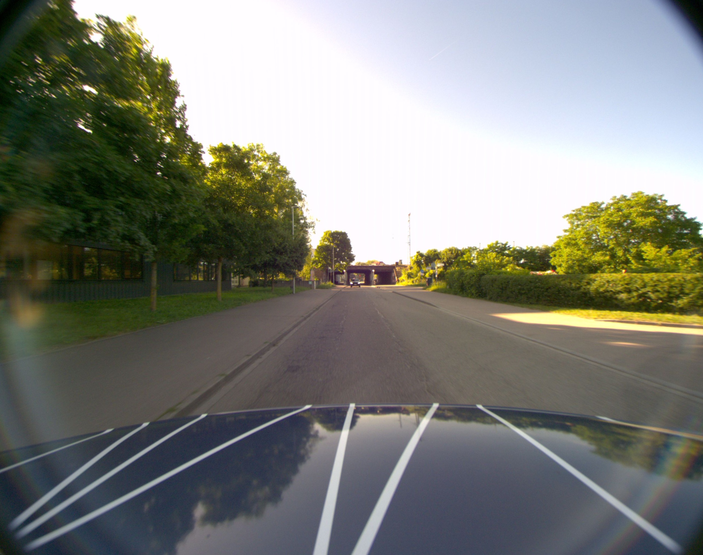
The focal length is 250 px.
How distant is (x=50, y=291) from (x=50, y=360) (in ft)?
28.2

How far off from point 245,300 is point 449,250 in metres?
58.1

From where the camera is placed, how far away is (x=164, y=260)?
8699 millimetres

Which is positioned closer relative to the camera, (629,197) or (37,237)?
(37,237)

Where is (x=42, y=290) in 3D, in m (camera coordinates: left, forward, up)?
(12.49, 9.93, -0.40)

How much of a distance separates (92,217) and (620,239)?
54.2 metres

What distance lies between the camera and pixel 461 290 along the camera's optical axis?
20.1 metres

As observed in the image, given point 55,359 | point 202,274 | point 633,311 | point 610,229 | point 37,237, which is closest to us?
point 37,237

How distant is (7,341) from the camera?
5.21 meters

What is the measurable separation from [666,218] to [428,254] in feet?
134

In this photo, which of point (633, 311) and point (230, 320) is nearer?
point (230, 320)

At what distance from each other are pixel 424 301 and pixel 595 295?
8.80 metres

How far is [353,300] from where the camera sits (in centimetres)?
1860

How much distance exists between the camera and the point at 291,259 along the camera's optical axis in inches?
786

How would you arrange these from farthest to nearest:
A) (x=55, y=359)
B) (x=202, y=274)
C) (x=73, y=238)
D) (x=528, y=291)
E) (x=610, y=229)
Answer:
(x=610, y=229)
(x=202, y=274)
(x=528, y=291)
(x=55, y=359)
(x=73, y=238)

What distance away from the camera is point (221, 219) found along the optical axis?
11271 mm

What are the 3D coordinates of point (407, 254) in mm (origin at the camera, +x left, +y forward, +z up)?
(-16853, 75673, 8037)

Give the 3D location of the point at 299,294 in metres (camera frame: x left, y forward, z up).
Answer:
(5.29, 24.49, -1.38)

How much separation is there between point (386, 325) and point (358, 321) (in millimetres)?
1179

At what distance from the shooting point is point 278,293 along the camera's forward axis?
68.7 feet

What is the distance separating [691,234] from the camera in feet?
105

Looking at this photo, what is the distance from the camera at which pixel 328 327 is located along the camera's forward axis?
8798 millimetres

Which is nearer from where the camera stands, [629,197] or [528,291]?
[528,291]
